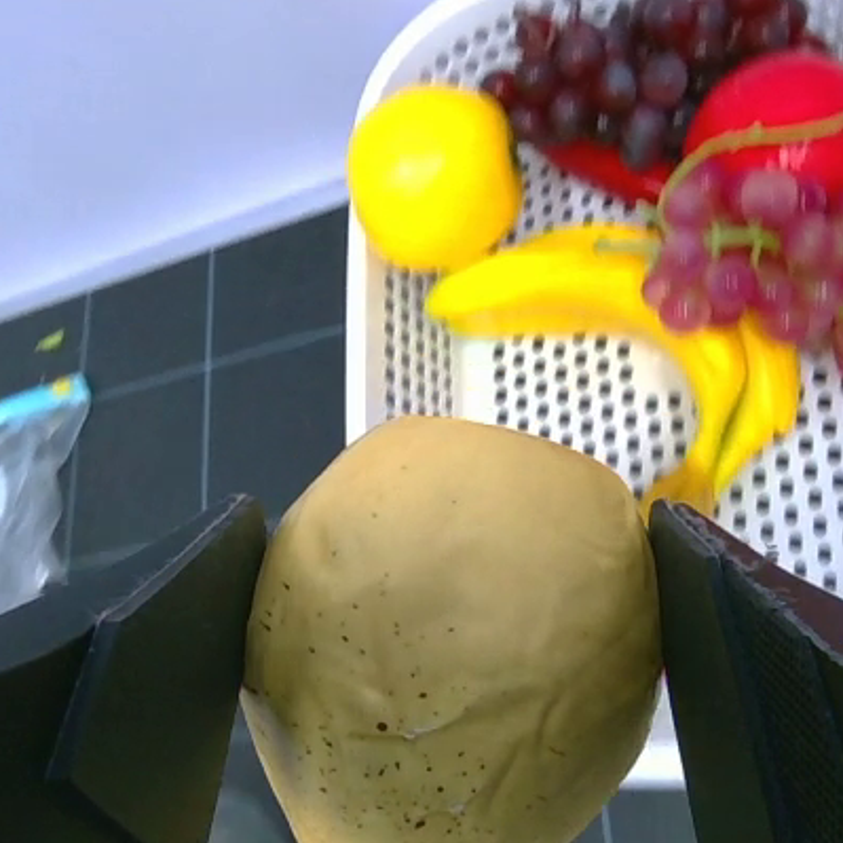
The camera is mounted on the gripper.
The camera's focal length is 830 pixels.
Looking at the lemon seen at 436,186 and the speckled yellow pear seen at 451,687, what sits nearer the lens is the speckled yellow pear.
